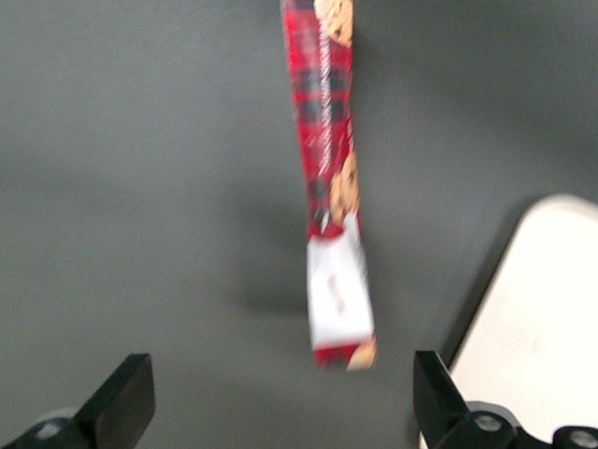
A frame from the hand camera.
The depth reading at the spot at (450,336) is thirty-nine centimetres.
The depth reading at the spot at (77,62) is thirty-three centimetres.
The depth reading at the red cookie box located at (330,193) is twenty-seven centimetres.
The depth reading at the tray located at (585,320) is thirty-nine centimetres.
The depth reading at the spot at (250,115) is thirty-four centimetres.
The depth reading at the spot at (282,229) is thirty-six centimetres.
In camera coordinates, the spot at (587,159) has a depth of thirty-six centimetres.
